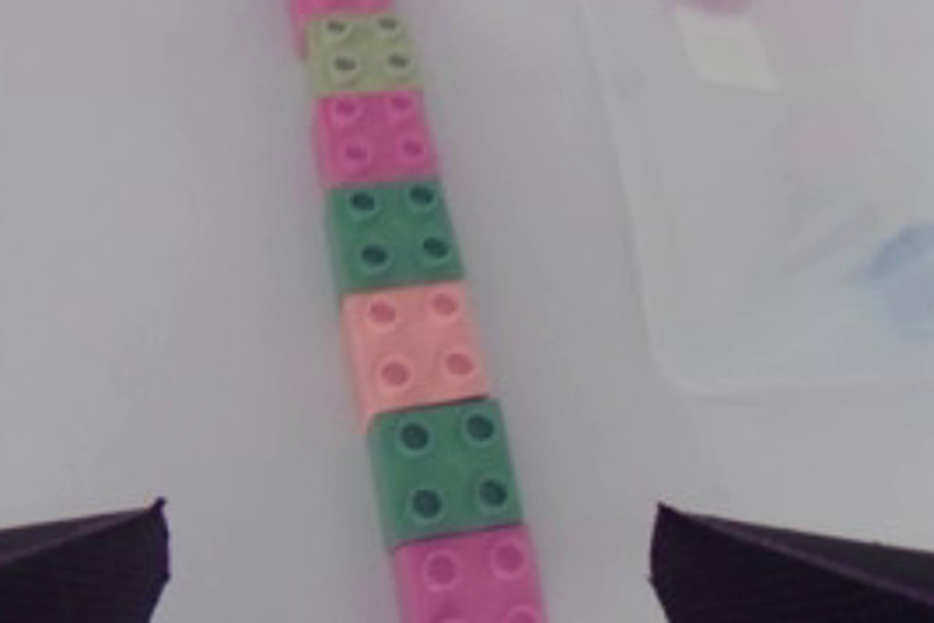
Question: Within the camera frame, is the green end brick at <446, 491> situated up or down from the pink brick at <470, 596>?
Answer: Up.

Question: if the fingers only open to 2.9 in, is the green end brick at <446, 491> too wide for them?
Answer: No.

